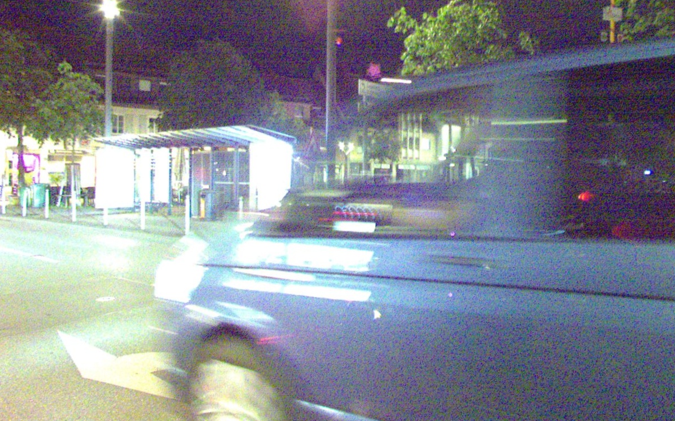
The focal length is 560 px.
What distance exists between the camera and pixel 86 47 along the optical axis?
41.7m

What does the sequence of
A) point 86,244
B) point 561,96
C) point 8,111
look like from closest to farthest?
point 561,96, point 86,244, point 8,111

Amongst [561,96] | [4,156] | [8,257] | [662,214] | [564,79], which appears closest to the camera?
[662,214]

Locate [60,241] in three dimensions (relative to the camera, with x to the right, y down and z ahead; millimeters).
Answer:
(-6336, 660, 12886)

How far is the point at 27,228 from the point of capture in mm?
16283

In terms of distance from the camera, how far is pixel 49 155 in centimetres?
3703

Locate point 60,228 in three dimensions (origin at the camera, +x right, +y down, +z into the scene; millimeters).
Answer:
(-7981, 502, 16250)

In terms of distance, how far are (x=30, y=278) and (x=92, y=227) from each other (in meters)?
8.08

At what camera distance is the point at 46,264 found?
9.20 meters

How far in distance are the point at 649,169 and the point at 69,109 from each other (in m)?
25.2

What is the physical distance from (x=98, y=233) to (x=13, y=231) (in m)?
2.83

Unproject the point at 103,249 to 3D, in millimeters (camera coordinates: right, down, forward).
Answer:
(-4711, 742, 11375)

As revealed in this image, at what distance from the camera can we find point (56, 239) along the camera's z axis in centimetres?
1319

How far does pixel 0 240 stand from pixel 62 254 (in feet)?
10.9

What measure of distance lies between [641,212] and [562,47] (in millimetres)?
623

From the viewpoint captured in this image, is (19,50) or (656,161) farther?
(19,50)

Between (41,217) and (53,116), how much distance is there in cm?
473

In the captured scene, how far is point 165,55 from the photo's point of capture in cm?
4600

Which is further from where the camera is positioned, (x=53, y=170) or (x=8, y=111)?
(x=53, y=170)

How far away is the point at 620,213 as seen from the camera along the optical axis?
2030mm

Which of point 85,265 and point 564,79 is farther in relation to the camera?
point 85,265

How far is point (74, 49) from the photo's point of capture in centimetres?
4100

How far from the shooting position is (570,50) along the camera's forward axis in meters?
1.93
